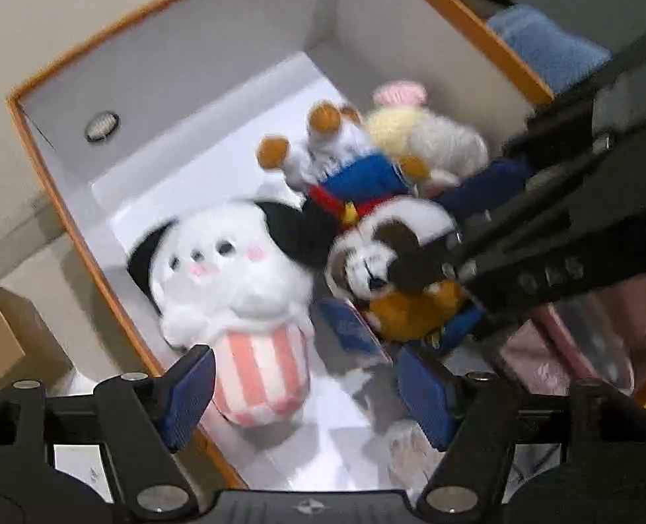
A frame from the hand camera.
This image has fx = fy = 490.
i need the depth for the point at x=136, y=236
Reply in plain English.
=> In this image, the depth of the point at x=136, y=236 is roughly 29.8 cm.
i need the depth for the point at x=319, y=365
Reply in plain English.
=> In this image, the depth of the point at x=319, y=365 is roughly 27.9 cm.
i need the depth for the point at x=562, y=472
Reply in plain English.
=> In this image, the depth of the point at x=562, y=472 is roughly 6.4 cm.
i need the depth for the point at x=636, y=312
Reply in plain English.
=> In this image, the depth of the point at x=636, y=312 is roughly 19.3 cm.
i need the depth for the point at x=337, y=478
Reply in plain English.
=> In this image, the depth of the point at x=337, y=478 is roughly 26.4 cm.
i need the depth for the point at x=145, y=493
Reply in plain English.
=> In this image, the depth of the point at x=145, y=493 is roughly 6.4 cm.
